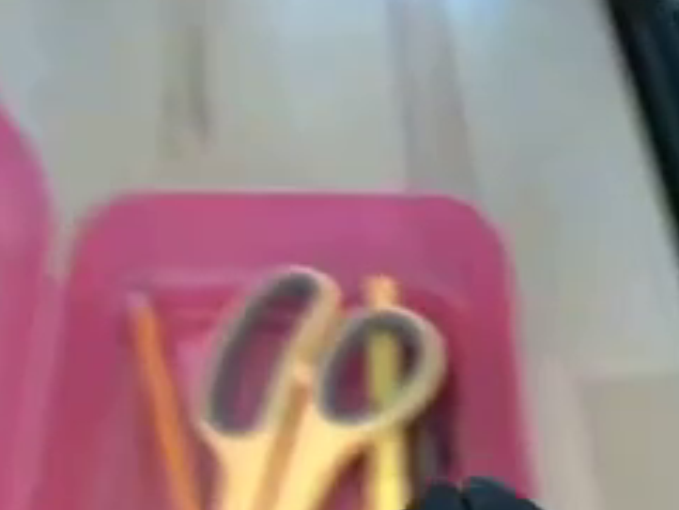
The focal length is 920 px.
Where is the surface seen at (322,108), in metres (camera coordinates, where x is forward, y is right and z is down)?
(0.380, -0.007, -0.059)

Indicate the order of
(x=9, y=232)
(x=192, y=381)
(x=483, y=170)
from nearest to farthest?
(x=9, y=232)
(x=192, y=381)
(x=483, y=170)

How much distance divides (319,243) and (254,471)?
82 mm

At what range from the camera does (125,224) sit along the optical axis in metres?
0.29

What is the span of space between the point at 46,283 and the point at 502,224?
0.554 ft

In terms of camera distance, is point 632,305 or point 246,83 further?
point 246,83

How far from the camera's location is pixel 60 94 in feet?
1.24

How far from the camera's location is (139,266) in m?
0.30

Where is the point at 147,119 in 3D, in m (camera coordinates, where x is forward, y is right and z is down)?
(0.374, -0.077, -0.053)

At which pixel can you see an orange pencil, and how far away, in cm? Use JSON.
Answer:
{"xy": [167, 440], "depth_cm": 28.3}

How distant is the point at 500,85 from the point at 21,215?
8.14 inches

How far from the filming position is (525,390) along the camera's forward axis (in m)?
0.31

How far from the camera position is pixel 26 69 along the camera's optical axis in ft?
1.27

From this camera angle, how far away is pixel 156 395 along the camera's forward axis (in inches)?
11.47

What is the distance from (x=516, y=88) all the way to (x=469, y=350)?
136 millimetres

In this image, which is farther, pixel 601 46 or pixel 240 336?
pixel 601 46

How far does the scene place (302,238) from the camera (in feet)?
1.02

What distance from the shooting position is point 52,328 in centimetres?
27.5
